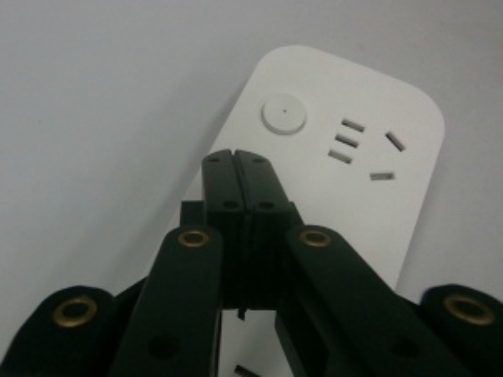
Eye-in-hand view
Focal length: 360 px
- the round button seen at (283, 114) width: 15 millimetres
